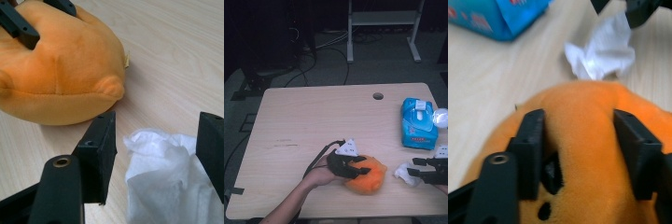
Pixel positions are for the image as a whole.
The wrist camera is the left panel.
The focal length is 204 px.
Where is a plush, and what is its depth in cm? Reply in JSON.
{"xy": [56, 70], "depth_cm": 15.7}
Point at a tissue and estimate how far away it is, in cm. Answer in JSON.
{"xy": [163, 158], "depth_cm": 14.5}
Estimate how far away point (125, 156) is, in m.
0.183
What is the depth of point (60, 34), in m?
0.159
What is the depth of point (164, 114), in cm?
20.4
